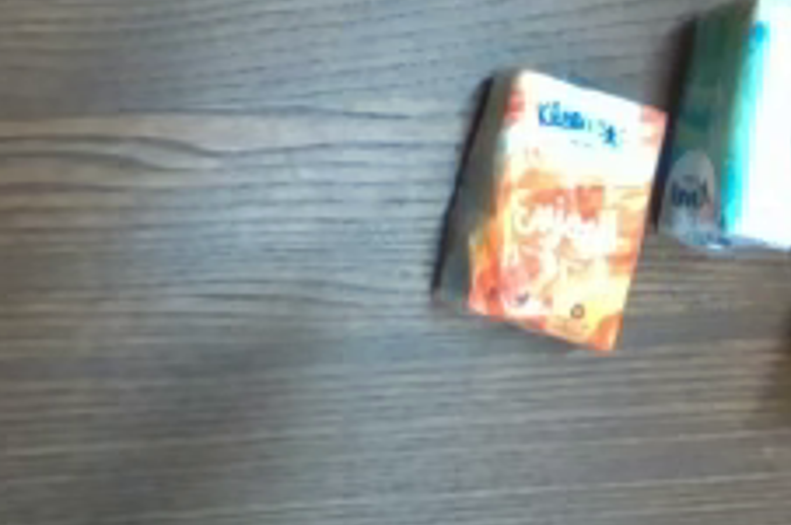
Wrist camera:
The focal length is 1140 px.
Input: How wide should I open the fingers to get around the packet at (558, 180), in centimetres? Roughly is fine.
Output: Roughly 6cm.
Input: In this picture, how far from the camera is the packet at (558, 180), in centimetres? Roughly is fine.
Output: Roughly 34cm.
